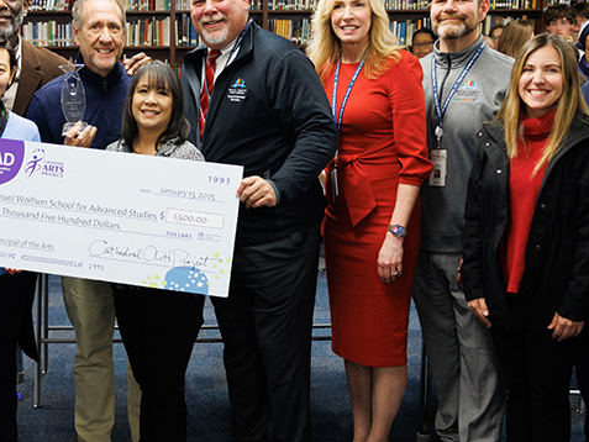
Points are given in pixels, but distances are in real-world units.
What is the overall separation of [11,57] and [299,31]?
5.76 metres

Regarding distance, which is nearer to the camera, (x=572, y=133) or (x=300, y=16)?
(x=572, y=133)

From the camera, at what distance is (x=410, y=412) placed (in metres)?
3.47

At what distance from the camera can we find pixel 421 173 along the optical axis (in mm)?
2445

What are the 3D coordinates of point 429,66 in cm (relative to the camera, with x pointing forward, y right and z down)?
(277, 47, -54)

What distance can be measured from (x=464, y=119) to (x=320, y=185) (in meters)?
0.52

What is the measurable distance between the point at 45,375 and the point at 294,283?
1.93 m

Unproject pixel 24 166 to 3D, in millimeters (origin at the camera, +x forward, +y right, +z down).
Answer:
(2211, -813, -167)

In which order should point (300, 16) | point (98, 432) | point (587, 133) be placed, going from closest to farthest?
1. point (587, 133)
2. point (98, 432)
3. point (300, 16)

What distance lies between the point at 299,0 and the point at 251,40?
18.2 ft

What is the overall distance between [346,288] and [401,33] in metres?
5.86

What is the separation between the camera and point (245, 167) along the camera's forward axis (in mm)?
2416

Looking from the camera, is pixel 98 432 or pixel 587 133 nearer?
pixel 587 133

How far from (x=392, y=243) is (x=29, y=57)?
1.54m

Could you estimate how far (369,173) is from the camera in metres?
2.49

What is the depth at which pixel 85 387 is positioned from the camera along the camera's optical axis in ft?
8.70

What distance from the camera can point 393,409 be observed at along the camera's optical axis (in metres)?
2.66

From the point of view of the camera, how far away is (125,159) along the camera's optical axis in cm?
221

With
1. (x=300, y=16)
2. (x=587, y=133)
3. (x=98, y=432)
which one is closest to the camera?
(x=587, y=133)

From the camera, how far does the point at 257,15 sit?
7.89 metres

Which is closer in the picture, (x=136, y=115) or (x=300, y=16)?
(x=136, y=115)

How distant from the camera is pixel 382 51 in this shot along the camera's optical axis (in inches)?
97.9

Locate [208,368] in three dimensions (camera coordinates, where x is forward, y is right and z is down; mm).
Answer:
(4020, -466, 795)
